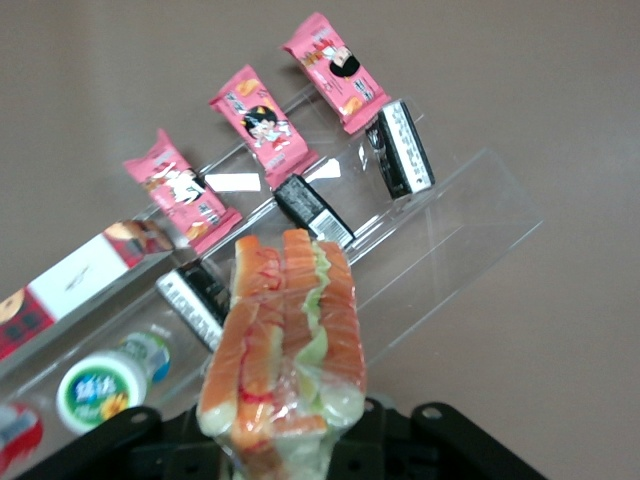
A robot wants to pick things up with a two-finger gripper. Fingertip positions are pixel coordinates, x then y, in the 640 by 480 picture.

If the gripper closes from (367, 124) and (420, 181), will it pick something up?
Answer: No

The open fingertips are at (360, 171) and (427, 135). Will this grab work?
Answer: Yes

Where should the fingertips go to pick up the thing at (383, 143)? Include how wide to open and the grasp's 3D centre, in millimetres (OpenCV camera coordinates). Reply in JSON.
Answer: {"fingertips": [[361, 158], [435, 170]], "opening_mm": 67, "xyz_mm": [66, -67, 341]}

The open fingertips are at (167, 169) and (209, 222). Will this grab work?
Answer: No

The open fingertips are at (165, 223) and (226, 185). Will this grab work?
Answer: Yes

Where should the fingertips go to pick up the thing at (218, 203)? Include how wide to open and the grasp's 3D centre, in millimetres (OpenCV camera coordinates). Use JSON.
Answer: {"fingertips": [[163, 218], [213, 173]], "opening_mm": 70, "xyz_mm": [-143, -47, 404]}

